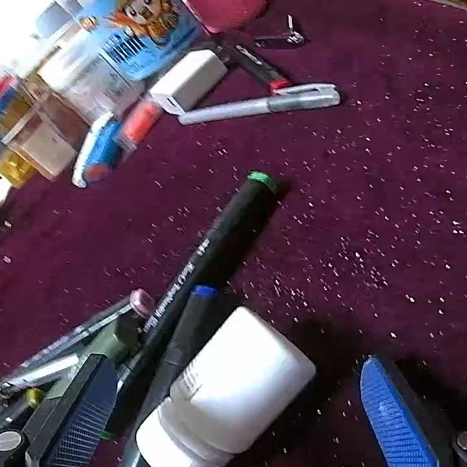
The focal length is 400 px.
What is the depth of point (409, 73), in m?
0.173
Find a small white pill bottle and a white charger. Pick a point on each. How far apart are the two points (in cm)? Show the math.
Small white pill bottle: at (232, 396), depth ≈ 11.1 cm
White charger: at (190, 80), depth ≈ 29.8 cm
Difference across the image ≈ 18.7 cm
Depth difference = 29.8 - 11.1 = 18.7 cm
Total distance = sqrt(difference across the image^2 + depth difference^2) = sqrt(18.7^2 + 18.7^2) = 26.4 cm
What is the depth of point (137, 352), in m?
0.163
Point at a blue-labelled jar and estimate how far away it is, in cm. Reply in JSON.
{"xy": [129, 9], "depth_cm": 30.7}
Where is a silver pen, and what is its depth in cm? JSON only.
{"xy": [258, 106], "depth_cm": 23.9}
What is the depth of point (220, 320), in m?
0.164
